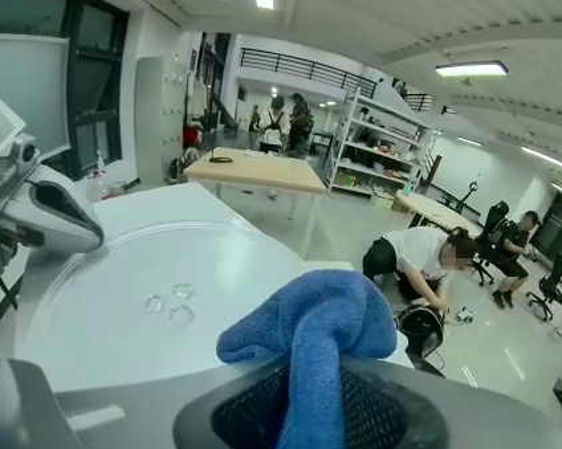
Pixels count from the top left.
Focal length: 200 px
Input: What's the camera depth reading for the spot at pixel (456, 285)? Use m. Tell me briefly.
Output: The depth is 1.7 m.
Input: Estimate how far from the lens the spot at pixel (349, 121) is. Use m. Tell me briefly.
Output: The camera is 3.1 m from the spot at pixel (349, 121).
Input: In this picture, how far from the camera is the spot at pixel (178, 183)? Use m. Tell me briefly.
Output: It's about 2.8 m away.
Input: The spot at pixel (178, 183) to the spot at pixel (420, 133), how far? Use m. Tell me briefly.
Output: That's roughly 4.6 m.
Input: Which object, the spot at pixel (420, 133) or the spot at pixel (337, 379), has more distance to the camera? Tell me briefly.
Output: The spot at pixel (420, 133) is deeper.
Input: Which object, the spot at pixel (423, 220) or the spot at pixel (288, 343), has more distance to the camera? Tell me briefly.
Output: The spot at pixel (423, 220), by depth.
